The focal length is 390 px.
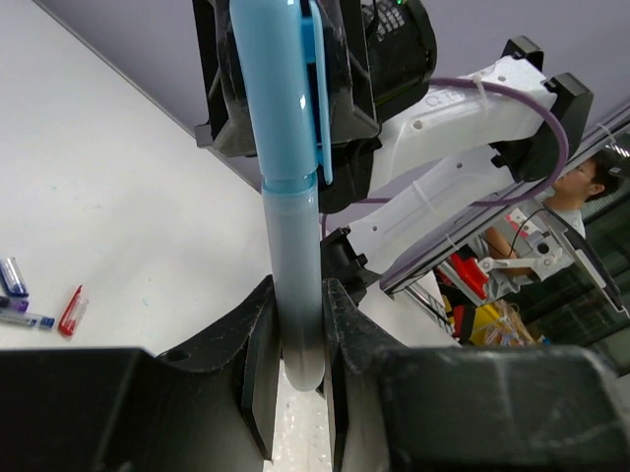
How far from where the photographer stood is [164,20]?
0.632 m

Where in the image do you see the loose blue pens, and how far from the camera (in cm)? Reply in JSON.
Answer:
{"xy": [15, 285], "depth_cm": 30.1}

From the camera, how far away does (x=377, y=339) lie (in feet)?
0.276

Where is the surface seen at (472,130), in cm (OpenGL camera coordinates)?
(13.4, 9.6, -33.2)

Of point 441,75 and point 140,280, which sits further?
point 441,75

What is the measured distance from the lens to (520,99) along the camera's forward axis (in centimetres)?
32.4

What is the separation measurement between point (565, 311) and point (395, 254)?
5.189m

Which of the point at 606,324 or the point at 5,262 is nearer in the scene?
the point at 5,262

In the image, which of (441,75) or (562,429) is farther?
(441,75)

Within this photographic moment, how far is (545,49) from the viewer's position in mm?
625

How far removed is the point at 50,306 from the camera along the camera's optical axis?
317 mm

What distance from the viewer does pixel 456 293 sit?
5.008 feet

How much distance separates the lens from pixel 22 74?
45.7cm

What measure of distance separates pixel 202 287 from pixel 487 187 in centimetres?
34.6

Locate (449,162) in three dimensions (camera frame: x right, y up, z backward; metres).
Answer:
(0.147, 0.088, -0.430)

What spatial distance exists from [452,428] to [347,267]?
44.7 cm

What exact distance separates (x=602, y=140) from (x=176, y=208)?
28.58 inches

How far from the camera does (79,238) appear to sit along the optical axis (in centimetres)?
37.7
